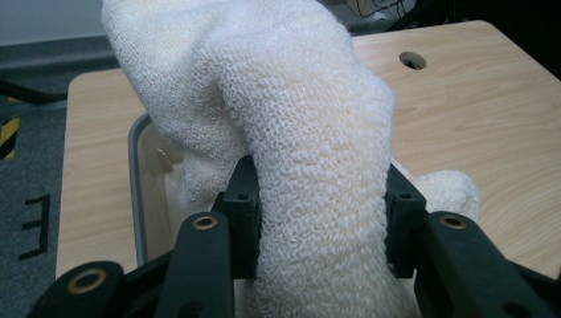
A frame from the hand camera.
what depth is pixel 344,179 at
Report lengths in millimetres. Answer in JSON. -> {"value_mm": 76}
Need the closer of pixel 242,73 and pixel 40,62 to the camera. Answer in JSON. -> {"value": "pixel 242,73"}
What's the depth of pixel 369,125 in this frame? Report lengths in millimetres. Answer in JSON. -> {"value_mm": 83}
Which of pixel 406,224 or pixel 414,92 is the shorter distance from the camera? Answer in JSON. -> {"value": "pixel 406,224"}
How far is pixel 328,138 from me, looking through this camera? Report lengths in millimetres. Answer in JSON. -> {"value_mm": 78}
